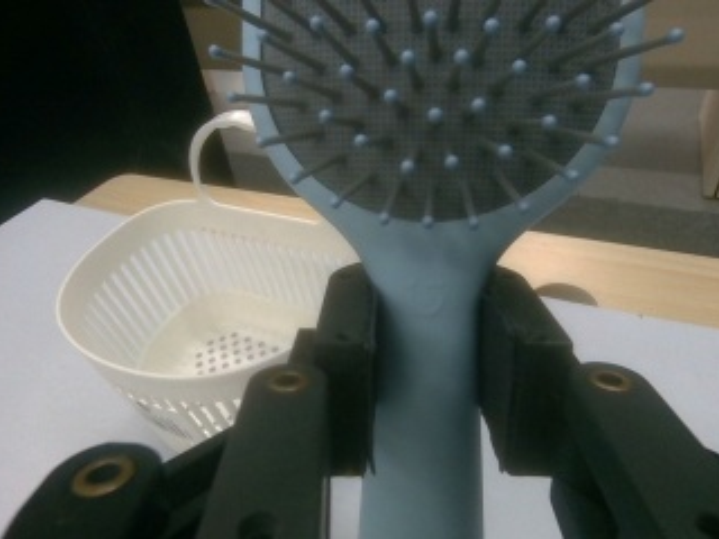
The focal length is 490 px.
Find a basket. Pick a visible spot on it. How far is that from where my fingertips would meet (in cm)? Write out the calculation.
Where the fingertips would meet: at (417, 297), depth ≈ 11.2 cm
Basket: at (192, 293), depth ≈ 32.3 cm
Forward = object depth − fingertip depth = 32.3 − 11.2 = 21.1 cm
Right of the fingertips ≈ -13.3 cm
Down from the fingertips ≈ 0.9 cm
Straight-line distance = √(forward² + right² + down²) = √(21.1² + (-13.3)² + 0.9²) = 25.0 cm
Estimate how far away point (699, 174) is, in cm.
161.2
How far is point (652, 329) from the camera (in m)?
0.31
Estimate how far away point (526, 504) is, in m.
0.24
